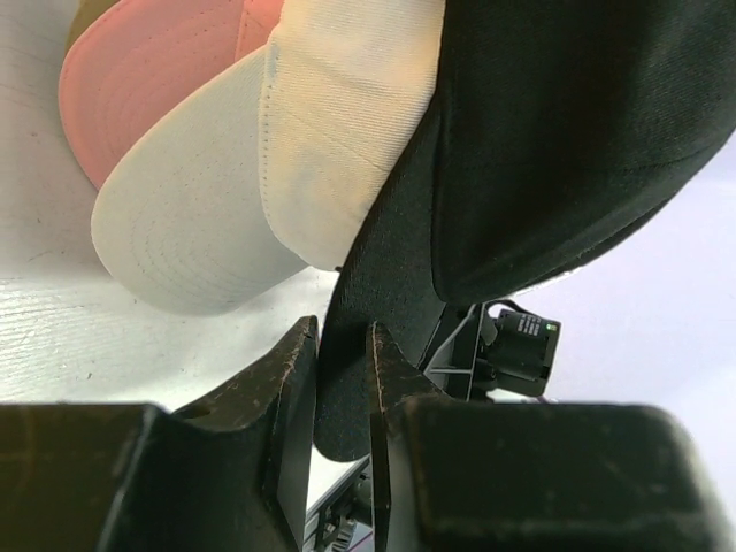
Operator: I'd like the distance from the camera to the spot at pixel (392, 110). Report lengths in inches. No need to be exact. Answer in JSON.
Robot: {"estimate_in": 5}
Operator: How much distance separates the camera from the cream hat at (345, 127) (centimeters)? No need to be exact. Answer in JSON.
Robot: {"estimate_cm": 13}
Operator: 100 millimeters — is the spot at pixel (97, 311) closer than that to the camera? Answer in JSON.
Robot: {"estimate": false}
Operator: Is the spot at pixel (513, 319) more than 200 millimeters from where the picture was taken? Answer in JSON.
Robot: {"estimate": true}
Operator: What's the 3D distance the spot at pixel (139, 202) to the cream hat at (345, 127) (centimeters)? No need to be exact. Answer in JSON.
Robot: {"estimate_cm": 9}
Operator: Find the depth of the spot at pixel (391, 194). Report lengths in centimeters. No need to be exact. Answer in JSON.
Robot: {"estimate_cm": 13}
